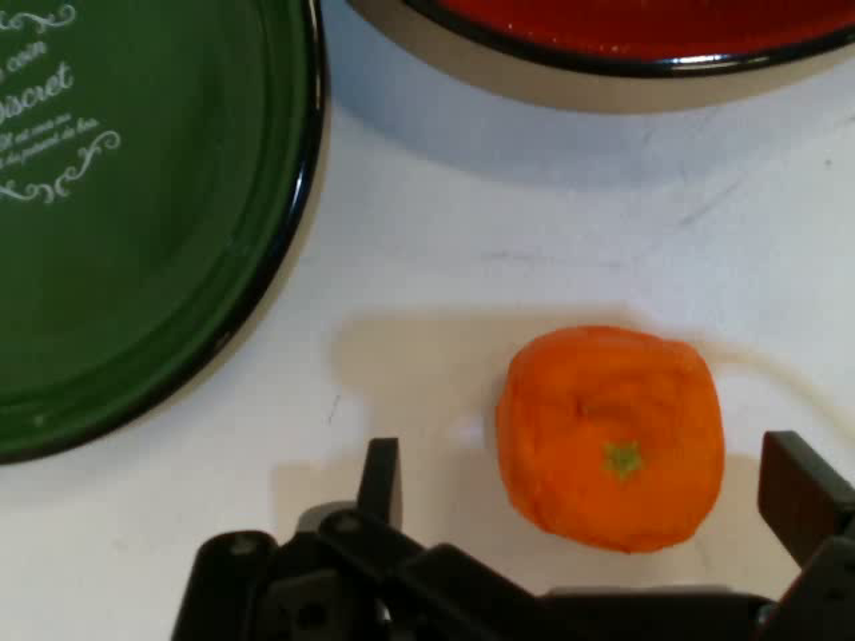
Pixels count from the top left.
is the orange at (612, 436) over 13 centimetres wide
Nope
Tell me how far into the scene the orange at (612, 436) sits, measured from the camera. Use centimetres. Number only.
19.9
